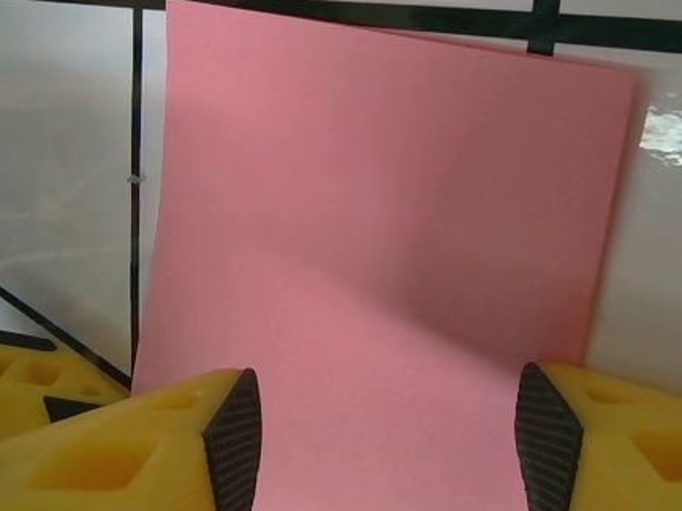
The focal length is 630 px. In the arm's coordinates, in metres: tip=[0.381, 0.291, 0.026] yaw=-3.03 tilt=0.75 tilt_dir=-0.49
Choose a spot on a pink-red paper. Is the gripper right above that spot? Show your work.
Pink-red paper: at (386, 201)
Going straight down, the gripper lands at: (440, 370)
Offset right in the image ≈ -0.010 m
Offset up in the image ≈ 0.027 m
Image right, in the arm's axes = (cos(yaw), sin(yaw)) = (cos(-3.03), sin(-3.03)) = (-0.994, -0.111)
Image up, in the arm's axes = (-sin(yaw), cos(yaw)) = (0.111, -0.994)
Move = offset right · image right + offset up · image up = -0.010 · (-0.994, -0.111) + 0.027 · (0.111, -0.994) = (0.013, -0.026) m
New position = tip + move = (0.381, 0.291) + (0.013, -0.026) = (0.394, 0.265) m
Distance to move = √(0.013² + (-0.026)²) = 0.029 m
Lined up (within 0.02 m)? 0.029 ≥ 0.02, so no
